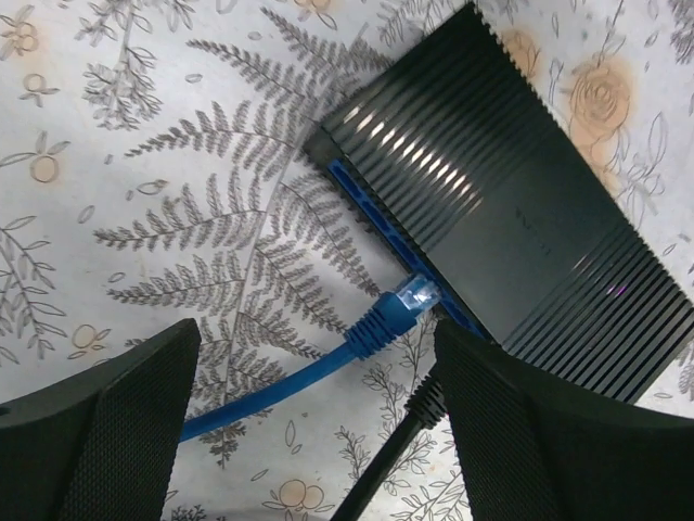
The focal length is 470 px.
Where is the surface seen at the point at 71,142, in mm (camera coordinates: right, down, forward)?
(-91, -39, 148)

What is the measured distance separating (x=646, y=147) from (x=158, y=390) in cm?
20.4

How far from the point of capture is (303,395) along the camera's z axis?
16.6 centimetres

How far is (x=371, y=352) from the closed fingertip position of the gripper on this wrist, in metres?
0.021

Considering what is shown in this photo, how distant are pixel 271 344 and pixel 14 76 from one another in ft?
0.397

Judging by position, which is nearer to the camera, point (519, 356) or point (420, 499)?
point (519, 356)

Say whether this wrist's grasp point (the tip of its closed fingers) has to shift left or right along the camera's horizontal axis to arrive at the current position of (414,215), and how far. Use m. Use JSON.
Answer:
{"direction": "right", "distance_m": 0.030}

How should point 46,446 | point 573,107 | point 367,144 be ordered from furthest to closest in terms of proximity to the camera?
point 573,107 → point 367,144 → point 46,446

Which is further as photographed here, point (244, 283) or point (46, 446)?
point (244, 283)

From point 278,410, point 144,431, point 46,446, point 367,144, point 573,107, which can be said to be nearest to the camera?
point 46,446

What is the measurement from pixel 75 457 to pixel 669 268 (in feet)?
0.726

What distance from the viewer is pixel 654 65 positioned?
7.72 inches

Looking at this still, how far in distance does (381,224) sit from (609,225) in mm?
80

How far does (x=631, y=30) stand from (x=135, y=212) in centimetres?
20.5

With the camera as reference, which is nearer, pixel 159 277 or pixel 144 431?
pixel 144 431

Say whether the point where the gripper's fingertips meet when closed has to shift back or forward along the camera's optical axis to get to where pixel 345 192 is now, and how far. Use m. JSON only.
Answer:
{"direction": "forward", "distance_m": 0.020}

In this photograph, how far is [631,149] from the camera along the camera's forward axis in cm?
19.4

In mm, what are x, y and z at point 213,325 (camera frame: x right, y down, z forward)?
(-47, 22, 159)

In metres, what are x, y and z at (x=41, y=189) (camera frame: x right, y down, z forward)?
(-0.099, -0.023, 0.146)

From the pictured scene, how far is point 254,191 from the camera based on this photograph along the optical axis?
16.1 centimetres

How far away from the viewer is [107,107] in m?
0.150

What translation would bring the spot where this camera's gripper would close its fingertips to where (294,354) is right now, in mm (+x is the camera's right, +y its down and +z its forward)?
(-10, 13, 17)

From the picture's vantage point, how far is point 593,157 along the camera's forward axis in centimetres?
19.1

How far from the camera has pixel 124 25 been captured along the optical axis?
15.1cm

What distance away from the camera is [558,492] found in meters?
0.073

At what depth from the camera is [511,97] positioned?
0.153 m
